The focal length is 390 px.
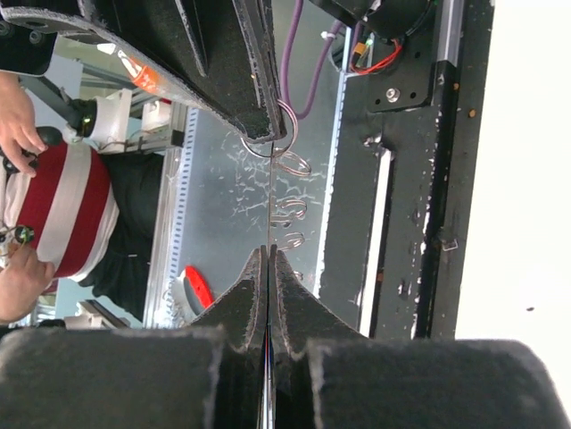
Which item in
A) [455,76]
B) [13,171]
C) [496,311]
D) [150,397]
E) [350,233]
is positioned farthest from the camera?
[13,171]

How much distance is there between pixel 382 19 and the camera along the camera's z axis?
357 millimetres

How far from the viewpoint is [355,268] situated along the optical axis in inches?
16.10

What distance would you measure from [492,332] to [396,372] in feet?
1.091

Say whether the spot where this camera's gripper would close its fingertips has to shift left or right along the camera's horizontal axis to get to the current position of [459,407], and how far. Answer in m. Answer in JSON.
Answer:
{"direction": "right", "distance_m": 0.020}

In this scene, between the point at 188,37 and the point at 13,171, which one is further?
the point at 13,171

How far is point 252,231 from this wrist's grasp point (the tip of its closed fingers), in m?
0.396

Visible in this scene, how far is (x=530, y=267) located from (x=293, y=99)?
1.107 ft

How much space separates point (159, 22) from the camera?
14.3 cm

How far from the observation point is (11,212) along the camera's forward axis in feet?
2.746

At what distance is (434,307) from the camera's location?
1.161ft

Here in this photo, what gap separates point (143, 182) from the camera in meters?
0.858

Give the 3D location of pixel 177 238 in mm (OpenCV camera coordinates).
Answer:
(-199, 44, 704)

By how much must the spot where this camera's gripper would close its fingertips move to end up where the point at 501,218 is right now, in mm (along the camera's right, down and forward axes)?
(182, -14, 168)

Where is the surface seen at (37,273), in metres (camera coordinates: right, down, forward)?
(-0.587, 0.138, 0.881)

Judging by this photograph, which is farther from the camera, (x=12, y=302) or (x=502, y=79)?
(x=12, y=302)

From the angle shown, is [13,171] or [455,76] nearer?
[455,76]

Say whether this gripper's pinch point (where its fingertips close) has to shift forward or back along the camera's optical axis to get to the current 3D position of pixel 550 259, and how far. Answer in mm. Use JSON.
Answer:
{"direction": "forward", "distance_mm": 140}

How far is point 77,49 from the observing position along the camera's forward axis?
5.907 feet

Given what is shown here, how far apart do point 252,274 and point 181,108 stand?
0.718 meters

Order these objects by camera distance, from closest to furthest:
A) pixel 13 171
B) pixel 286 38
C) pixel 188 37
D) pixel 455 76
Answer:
pixel 188 37
pixel 455 76
pixel 286 38
pixel 13 171

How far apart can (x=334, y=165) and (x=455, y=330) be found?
212 millimetres

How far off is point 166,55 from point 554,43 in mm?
306

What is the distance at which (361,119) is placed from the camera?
425mm

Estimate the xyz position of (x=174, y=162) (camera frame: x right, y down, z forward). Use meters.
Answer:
(-0.218, -0.102, 0.746)

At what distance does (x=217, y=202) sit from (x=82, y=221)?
18.59 inches

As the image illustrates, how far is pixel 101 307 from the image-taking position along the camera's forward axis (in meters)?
0.943
